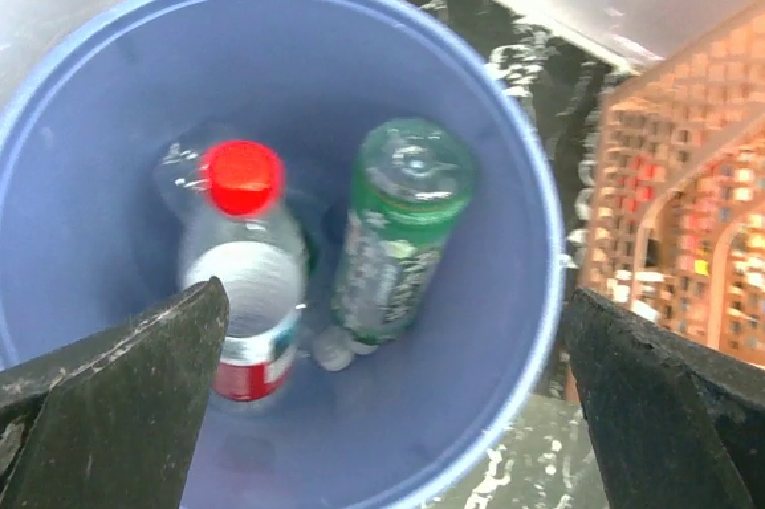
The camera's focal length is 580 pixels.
Measured from the fingertips, the bottle @ column 416, row 167 is one hundred fifty-two millimetres away.
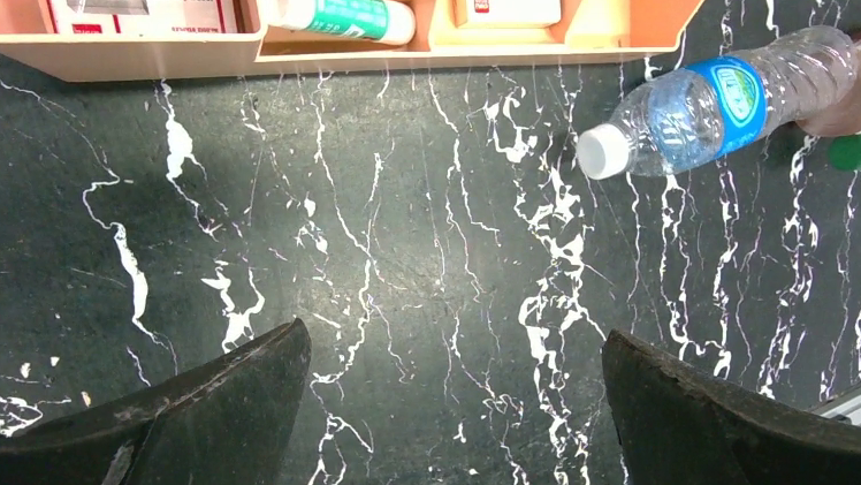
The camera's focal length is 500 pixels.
Measured from the fingertips, the bottle @ column 710, row 106 is two hundred forty-five millimetres away.
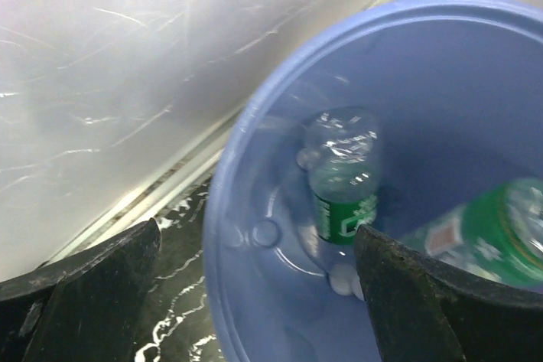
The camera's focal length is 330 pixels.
Measured from the fingertips, the green bottle @ column 511, row 236 is one hundred fifty-five millimetres away.
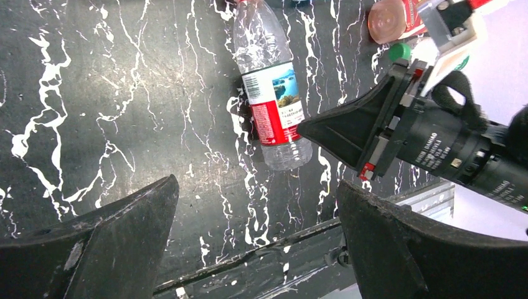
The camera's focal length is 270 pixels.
Measured from the fingertips, the bottle @ column 263, row 53 is two hundred thirty-nine millimetres away.
